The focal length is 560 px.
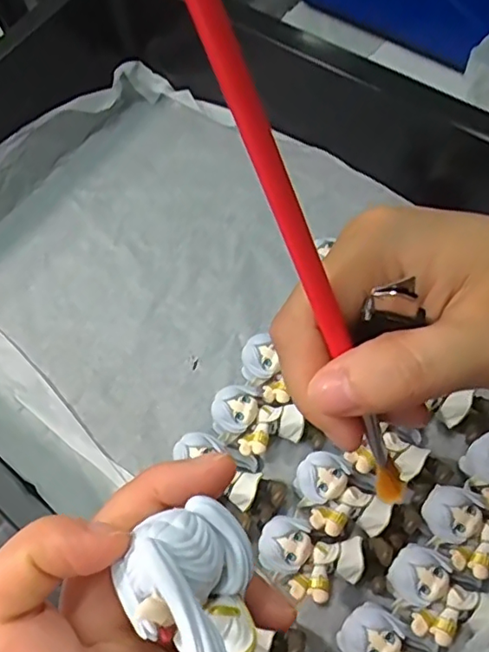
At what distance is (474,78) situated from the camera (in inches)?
13.77

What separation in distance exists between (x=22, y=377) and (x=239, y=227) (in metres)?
0.170

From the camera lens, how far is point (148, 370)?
34.0 centimetres

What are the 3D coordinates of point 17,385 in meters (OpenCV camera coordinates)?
(-0.140, 0.037, 0.336)

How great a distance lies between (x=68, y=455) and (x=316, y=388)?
21.4 cm

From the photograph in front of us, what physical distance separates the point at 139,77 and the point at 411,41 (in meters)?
0.196

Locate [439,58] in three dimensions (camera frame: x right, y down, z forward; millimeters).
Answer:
(135, -185, 425)

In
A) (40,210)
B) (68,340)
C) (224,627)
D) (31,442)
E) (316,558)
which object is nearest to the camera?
(224,627)

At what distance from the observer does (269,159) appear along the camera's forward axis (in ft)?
0.433

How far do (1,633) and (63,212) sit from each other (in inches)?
13.15

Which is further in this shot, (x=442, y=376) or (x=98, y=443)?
(x=98, y=443)

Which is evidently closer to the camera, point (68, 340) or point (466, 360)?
point (466, 360)

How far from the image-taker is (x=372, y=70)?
313 mm

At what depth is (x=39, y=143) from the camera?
1.305ft

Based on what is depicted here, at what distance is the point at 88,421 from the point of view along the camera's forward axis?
32.6 centimetres

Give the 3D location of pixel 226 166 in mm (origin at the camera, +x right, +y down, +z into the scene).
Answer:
(-13, -108, 401)

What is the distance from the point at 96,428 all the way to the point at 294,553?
13.7cm

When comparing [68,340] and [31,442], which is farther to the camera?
[68,340]

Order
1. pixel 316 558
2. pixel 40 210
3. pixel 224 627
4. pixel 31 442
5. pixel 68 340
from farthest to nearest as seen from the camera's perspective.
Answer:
pixel 40 210 > pixel 68 340 > pixel 31 442 > pixel 316 558 > pixel 224 627

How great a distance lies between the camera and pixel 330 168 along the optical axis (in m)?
0.370

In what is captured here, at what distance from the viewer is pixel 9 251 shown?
1.276 feet

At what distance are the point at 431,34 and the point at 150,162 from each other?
0.695 ft

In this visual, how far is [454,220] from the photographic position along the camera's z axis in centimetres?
16.2
